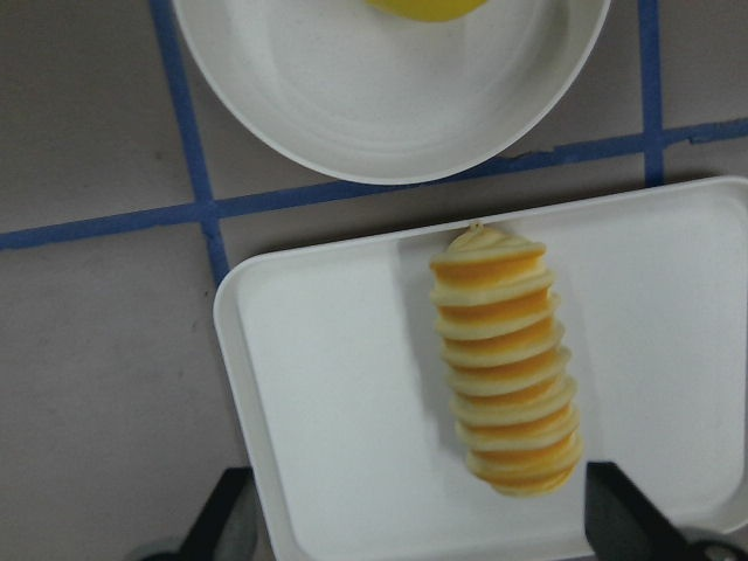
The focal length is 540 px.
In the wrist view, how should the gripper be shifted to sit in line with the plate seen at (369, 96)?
1.5cm to the left / 13.6cm up
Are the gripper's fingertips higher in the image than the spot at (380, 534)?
yes
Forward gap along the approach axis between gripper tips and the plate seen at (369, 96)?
12.7cm
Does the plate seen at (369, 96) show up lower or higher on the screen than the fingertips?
higher
